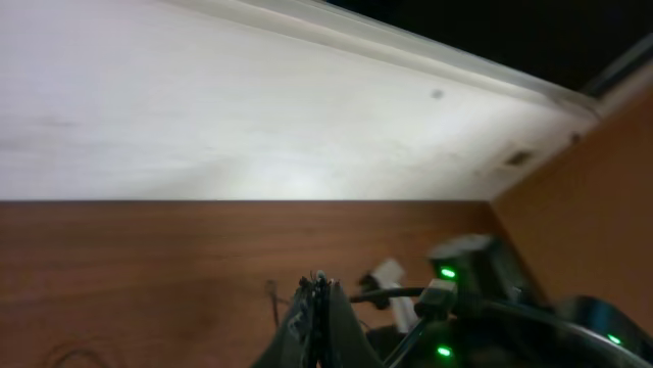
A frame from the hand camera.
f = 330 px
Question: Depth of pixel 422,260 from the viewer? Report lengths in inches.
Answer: Around 31.1 inches

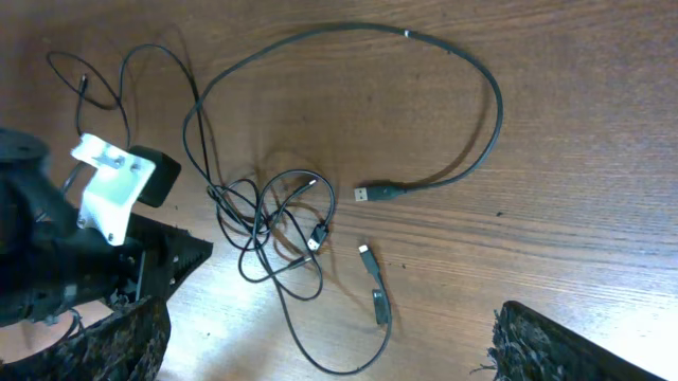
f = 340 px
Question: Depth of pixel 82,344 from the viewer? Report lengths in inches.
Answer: Around 2.5 inches

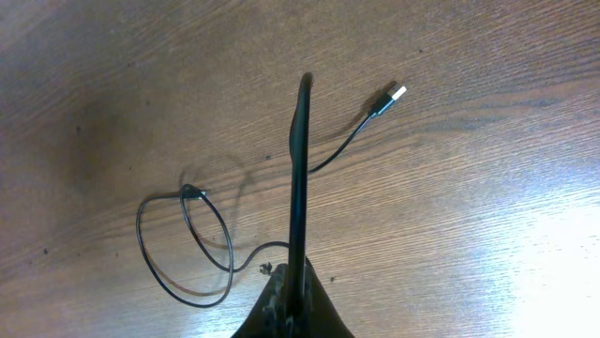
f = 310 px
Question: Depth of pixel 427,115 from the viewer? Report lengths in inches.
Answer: Around 9.8 inches

